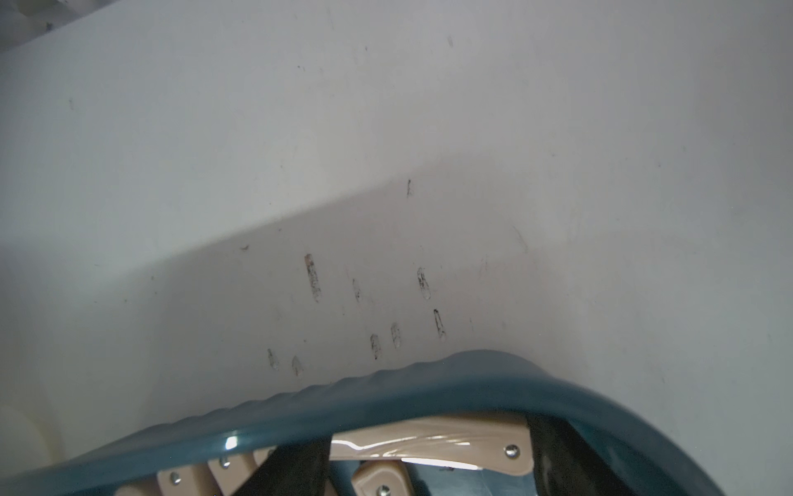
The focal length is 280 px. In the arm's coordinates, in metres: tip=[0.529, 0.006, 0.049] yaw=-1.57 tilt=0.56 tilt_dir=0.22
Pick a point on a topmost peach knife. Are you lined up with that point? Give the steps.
Topmost peach knife: at (429, 446)
Going straight down, the gripper lands at: (426, 384)
Error right in the picture ≈ 0.002 m
Error up in the picture ≈ -0.016 m
Picture right, in the arm's axes = (cos(yaw), sin(yaw)) = (cos(-1.57), sin(-1.57)) = (0.001, -1.000)
Picture up, in the arm's axes = (-sin(yaw), cos(yaw)) = (1.000, 0.001)
Move = error right * picture right + error up * picture up = 0.002 * (0.001, -1.000) + (-0.016) * (1.000, 0.001) = (-0.016, -0.002) m
Target = tip + move = (0.529, 0.006) + (-0.016, -0.002) = (0.513, 0.004) m
Distance to move = sqrt((-0.016)^2 + (-0.002)^2) = 0.016 m
Lined up (within 0.02 m)? 0.016 < 0.02, so yes
